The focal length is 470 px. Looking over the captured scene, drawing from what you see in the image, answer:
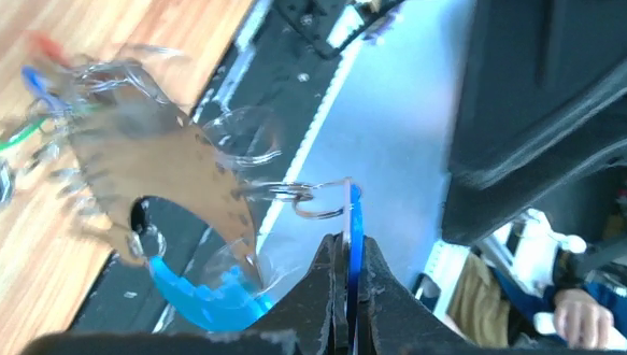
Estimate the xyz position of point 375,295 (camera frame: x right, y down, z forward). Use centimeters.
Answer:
(1.3, 2.4, 9.2)

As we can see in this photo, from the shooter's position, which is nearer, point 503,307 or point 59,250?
point 59,250

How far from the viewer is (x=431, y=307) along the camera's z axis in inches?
28.88

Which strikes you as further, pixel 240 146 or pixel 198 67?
pixel 240 146

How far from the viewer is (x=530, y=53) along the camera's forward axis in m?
0.129

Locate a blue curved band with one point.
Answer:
(197,294)

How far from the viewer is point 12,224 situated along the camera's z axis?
0.316m

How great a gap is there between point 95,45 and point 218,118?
0.360 feet

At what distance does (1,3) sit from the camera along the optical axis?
29.4 cm

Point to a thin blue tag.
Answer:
[354, 233]

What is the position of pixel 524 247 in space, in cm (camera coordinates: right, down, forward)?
(44.6, 14.9, 94.2)

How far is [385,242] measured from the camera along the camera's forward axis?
0.625 metres

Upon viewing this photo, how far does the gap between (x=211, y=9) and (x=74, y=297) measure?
24.5cm

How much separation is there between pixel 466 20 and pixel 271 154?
1.344 ft

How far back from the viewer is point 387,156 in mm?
593

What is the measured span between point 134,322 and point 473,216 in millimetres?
319

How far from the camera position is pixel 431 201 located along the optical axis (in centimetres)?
70.0

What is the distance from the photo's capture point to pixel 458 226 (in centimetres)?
15.5

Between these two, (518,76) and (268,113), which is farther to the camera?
(268,113)
